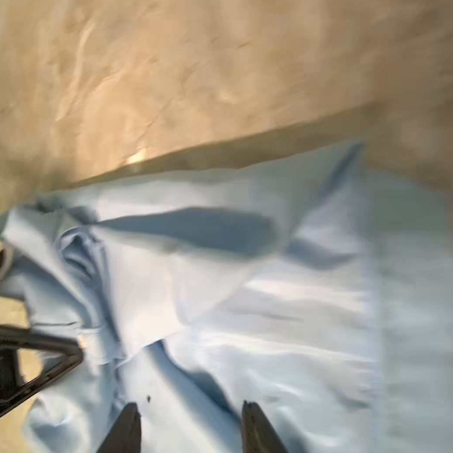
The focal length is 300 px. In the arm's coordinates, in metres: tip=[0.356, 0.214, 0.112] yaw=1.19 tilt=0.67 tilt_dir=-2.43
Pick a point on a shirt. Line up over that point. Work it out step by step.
Shirt: at (281, 310)
Where the gripper would land: (277, 321)
Gap right in the image ~ 0.001 m
Gap up in the image ~ 0.007 m
Image right, in the arm's axes = (cos(yaw), sin(yaw)) = (cos(1.19), sin(1.19)) = (0.372, 0.928)
Image up, in the arm's axes = (-sin(yaw), cos(yaw)) = (-0.928, 0.372)
Move = gap right * image right + gap up * image up = 0.001 * (0.372, 0.928) + 0.007 * (-0.928, 0.372) = (-0.006, 0.004) m
New position = tip + move = (0.356, 0.214) + (-0.006, 0.004) = (0.350, 0.218) m
Length of the move = sqrt((-0.006)**2 + 0.004**2) = 0.007 m
Already lined up (within 0.02 m)? 0.007 < 0.02, so yes
